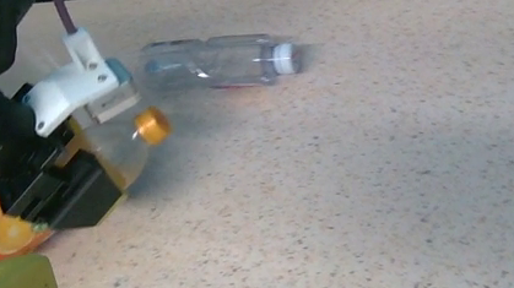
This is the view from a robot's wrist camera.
From the viewpoint of this photo, the bottle at column 222, row 61 is 51 cm away.
The estimated depth of the gold cap at column 153, row 126 from the camera is 40 cm.
